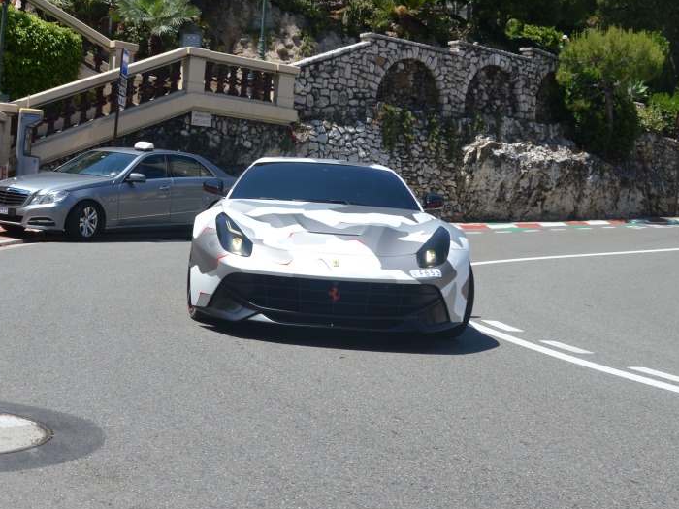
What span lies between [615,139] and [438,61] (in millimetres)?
7531

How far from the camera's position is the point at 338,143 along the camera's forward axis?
27.1 m

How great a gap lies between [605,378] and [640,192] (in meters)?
28.2

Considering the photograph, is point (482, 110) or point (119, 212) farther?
point (482, 110)

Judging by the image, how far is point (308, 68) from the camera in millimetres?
26638

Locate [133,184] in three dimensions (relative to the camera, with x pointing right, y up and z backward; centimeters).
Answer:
(-335, 113, -1671)

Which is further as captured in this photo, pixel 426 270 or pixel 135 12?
pixel 135 12

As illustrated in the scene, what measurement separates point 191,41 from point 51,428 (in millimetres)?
22371

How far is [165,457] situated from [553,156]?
27837 millimetres

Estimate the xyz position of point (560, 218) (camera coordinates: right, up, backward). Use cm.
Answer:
(671, 111, -3196)

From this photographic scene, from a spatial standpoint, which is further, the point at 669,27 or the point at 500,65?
the point at 669,27

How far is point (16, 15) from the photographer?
22.3 m

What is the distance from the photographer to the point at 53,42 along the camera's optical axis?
22.6 meters

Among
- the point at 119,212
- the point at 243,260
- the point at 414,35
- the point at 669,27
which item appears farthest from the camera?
the point at 669,27

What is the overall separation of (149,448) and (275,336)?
3.32 metres

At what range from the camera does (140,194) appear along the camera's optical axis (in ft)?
55.2

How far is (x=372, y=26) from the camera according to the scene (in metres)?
31.5

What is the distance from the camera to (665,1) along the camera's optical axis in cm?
4472

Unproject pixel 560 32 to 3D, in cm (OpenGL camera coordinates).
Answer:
(841, 848, -3964)

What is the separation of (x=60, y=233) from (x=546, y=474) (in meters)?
12.7

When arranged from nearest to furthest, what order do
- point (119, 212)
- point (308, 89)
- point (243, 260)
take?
point (243, 260) < point (119, 212) < point (308, 89)

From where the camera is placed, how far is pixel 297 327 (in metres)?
8.77

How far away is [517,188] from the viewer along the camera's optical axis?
1201 inches
